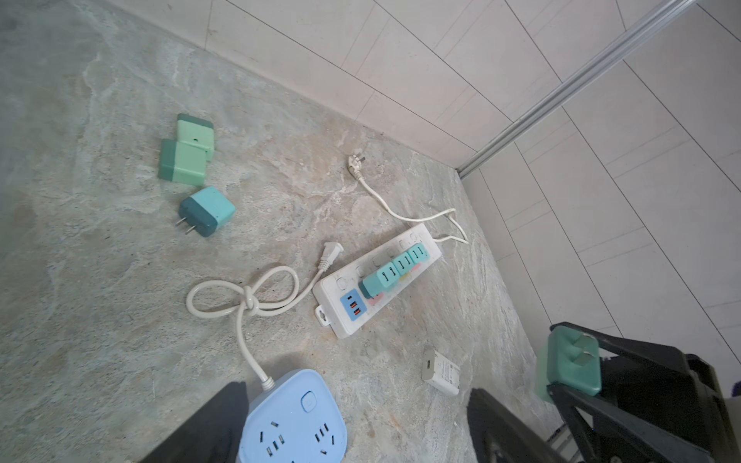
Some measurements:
1. How far do I shift left or right to line up with the white charger block at (441, 372) (mm)? Count left as positive.
-126
2. Is the white power strip at (338, 291) left or right of the gripper, and by how much (mm)? Use signs: + is left.
29
3. Quick one: is the light blue socket block at (384, 277) leftward of the tool tip? (yes/no)
No.
4. How far must you still advance to be level with the white charger block at (441, 372) (mm)?
211
